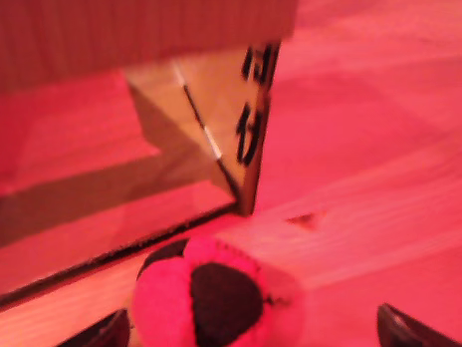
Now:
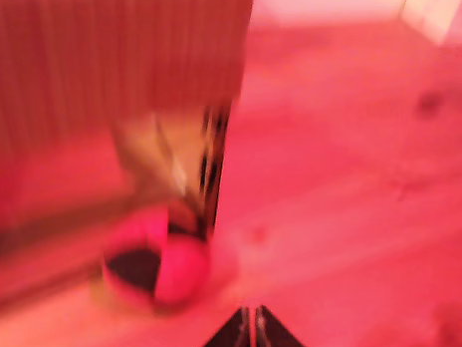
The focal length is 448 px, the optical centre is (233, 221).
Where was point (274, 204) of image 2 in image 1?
[324, 182]
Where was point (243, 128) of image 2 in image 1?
[285, 95]
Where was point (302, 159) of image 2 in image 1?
[356, 129]
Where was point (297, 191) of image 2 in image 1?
[351, 167]
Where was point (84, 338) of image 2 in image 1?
hidden
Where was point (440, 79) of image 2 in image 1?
out of view
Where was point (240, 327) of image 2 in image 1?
on the gripper
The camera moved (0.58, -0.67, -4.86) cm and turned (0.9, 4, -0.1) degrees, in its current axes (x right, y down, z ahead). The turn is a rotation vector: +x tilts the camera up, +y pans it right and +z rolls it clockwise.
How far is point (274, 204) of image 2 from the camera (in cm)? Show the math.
Same point in image 1: (324, 182)
Lens distortion: small
With the camera's turn undone = (324, 182) rotated by (-0.9, -4, 0.1) degrees = (292, 190)
Disparity in x = 292 − 274 = 18 px
Pixels from centre = 292 − 233 = 59 px
Depth = (focal length × move right − pixels from centre × move ahead) ÷ disparity = (448 × 0.58 − 59 × (-4.86)) ÷ 18 = (259.84 − (-286.74)) ÷ 18 = 546.58 ÷ 18 = 30.4 cm
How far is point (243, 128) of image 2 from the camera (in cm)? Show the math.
Same point in image 1: (285, 95)
Lens distortion: small
With the camera's turn undone = (285, 95) rotated by (-0.9, -4, 0.1) degrees = (254, 103)
Disparity in y = 103 − 128 = -25 px
Pixels from centre = 103 − 221 = -118 px
Depth = (focal length × move down − pixels from centre × move ahead) ÷ disparity = (448 × (-0.67) − (-118) × (-4.86)) ÷ (-25) = (-300.16 − 573.48) ÷ (-25) = -873.64 ÷ (-25) = 34.9 cm
